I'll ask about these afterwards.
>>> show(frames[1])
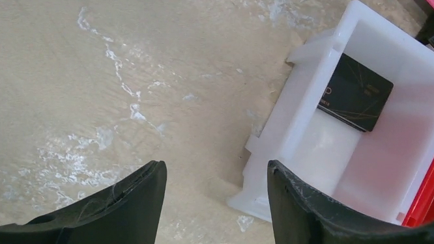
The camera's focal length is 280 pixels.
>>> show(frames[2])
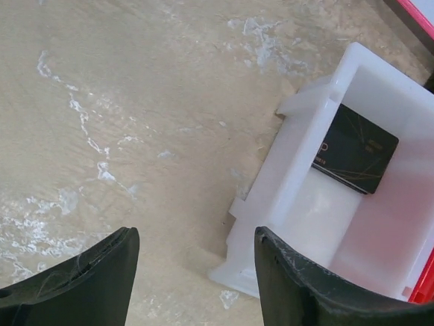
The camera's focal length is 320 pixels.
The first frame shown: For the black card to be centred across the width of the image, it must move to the left.
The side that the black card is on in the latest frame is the right.
